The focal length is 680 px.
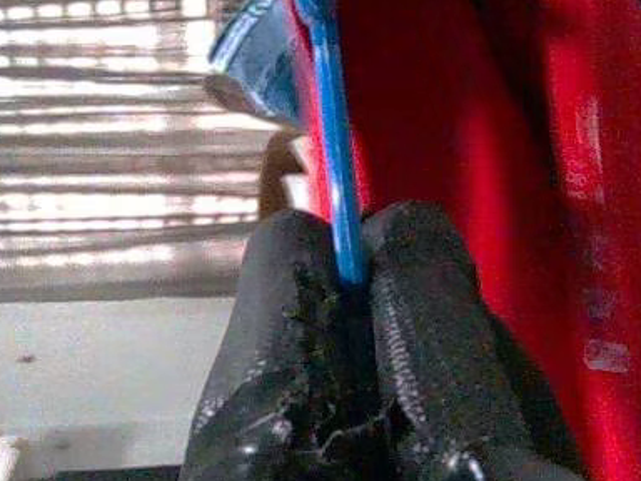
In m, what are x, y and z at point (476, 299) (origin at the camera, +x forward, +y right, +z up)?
(0.073, 0.017, -0.006)

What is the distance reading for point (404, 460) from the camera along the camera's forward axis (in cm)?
6.1

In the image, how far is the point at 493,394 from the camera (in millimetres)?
63

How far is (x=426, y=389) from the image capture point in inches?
2.46

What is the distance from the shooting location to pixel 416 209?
0.286ft

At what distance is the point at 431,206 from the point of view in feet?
0.29

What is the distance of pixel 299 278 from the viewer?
0.246 ft

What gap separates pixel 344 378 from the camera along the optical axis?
68 mm

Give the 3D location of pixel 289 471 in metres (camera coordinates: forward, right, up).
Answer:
(0.058, -0.003, -0.019)

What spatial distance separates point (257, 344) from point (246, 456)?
0.040 ft

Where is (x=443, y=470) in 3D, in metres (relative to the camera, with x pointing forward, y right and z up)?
(0.058, 0.010, -0.019)

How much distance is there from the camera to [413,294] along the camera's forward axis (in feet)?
0.23

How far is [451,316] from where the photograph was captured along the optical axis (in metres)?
0.07
